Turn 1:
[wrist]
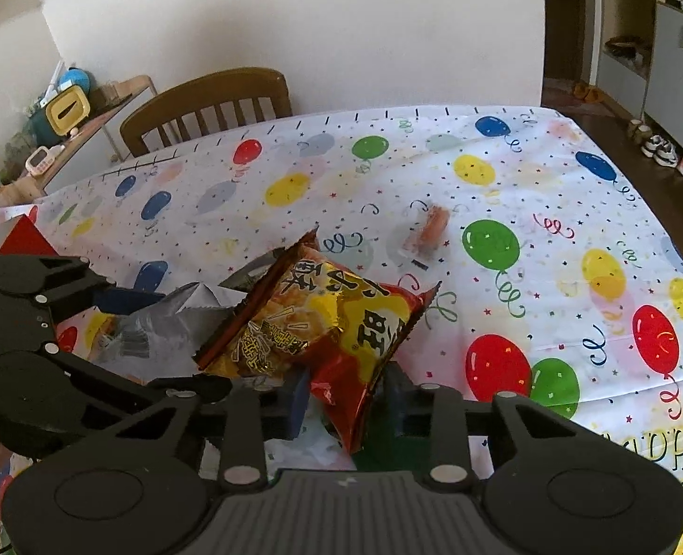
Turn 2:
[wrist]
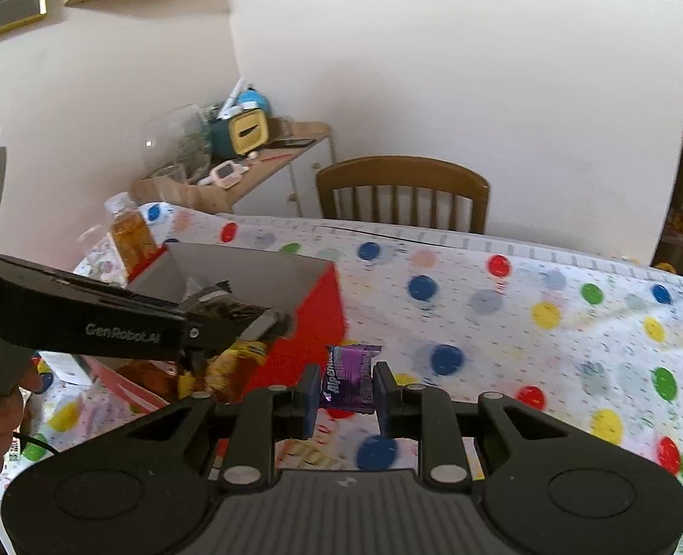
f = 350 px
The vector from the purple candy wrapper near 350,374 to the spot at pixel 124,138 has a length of 38.5 inches.
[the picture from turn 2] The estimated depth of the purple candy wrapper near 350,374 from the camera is 5.2 inches.
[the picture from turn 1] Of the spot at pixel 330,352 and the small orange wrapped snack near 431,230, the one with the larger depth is the small orange wrapped snack near 431,230.
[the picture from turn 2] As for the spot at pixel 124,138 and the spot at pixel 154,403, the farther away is the spot at pixel 124,138.
